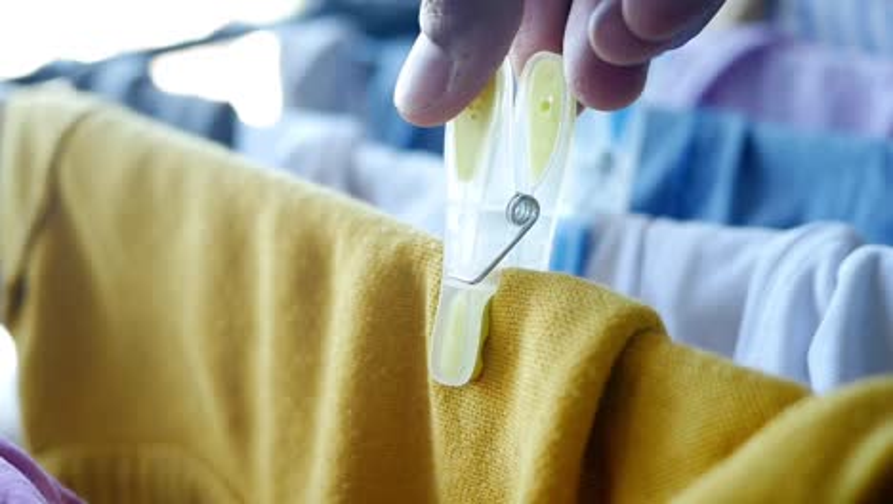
Prompt: Along its longest axis, how long is the clothespin at pixel column 498, row 203? Measure in millimetres.
Response: 73 mm

Prompt: Give me the depth of the clothespin at pixel column 498, row 203. Measure in millimetres.
Response: 342 mm

